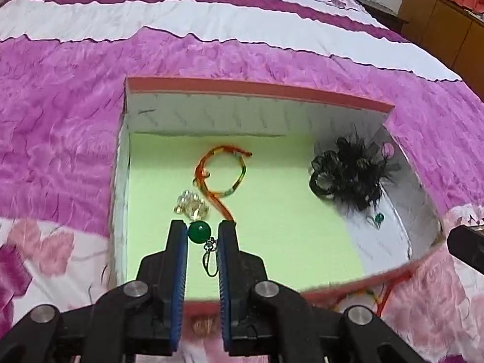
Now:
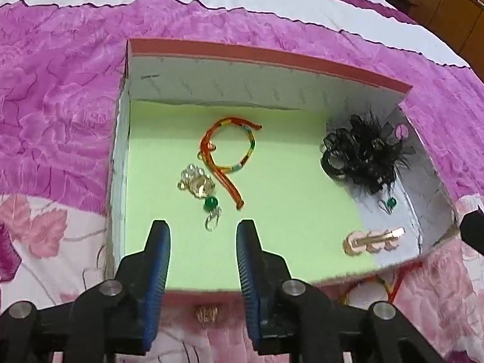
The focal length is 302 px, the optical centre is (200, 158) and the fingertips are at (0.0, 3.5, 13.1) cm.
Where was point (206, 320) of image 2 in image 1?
[202, 330]
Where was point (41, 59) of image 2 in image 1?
[46, 93]
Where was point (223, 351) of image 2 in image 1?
[218, 358]
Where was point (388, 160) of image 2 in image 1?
[373, 178]
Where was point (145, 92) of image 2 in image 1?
[143, 125]
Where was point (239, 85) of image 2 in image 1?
[229, 116]
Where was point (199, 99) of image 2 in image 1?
[193, 130]
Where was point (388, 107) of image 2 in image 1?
[373, 128]
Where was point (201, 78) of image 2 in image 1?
[193, 111]
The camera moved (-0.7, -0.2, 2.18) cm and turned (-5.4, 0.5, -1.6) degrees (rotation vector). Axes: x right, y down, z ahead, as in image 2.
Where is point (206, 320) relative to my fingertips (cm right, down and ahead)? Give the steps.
In image 1: (202, 330)
Lens distortion: too large to triangulate
Estimated depth ≈ 16.7 cm
Right of the camera ≈ 0.4 cm
Down from the camera ≈ 10.0 cm
From the fingertips = (right, down, depth) - fingertips = (0.4, 10.0, 16.7) - (0.0, 3.5, 13.1) = (0.4, 6.5, 3.6) cm
Between the fingers? no
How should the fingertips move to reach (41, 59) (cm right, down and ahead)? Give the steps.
In image 1: (46, 93)
Lens distortion: too large to triangulate
Estimated depth ≈ 28.1 cm
Right of the camera ≈ -17.1 cm
Down from the camera ≈ -10.6 cm
From the fingertips = (right, down, depth) - fingertips = (-17.1, -10.6, 28.1) - (0.0, 3.5, 13.1) = (-17.1, -14.1, 15.0) cm
Between the fingers? no
